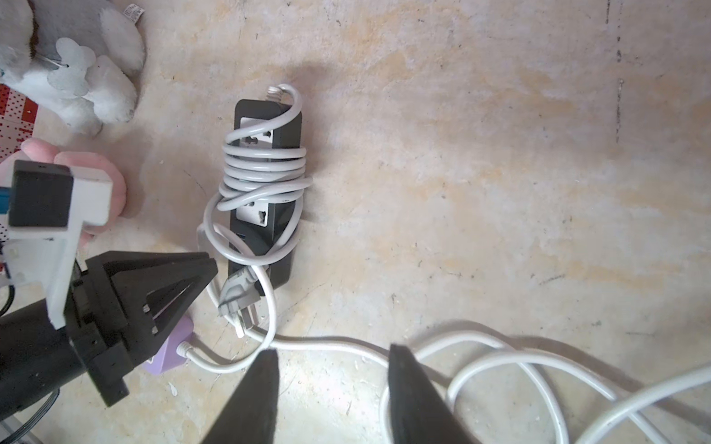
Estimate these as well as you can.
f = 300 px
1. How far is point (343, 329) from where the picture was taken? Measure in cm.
around 27.9 cm
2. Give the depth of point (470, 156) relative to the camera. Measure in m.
around 0.253 m
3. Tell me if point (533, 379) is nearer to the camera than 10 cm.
no
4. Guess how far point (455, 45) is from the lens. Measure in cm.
around 26.0 cm
